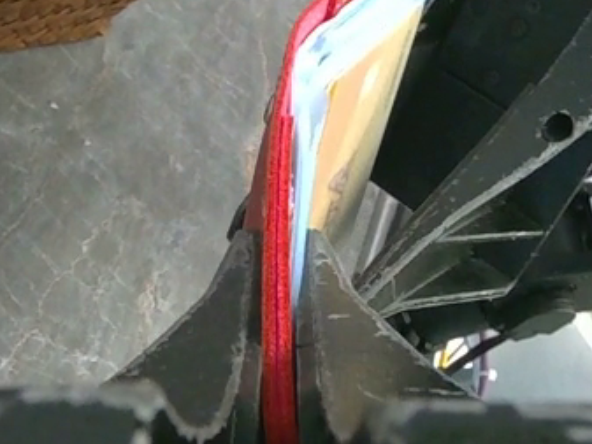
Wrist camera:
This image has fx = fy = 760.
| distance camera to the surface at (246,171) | 46.8 cm |
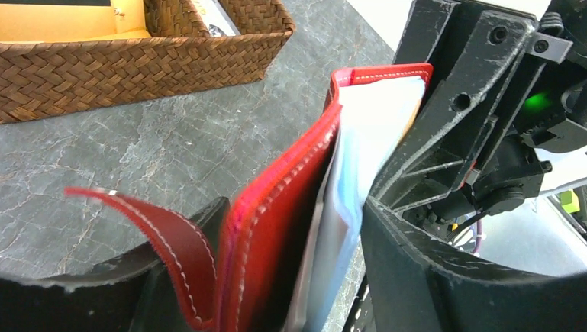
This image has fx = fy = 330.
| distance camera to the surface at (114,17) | 29.0 cm |
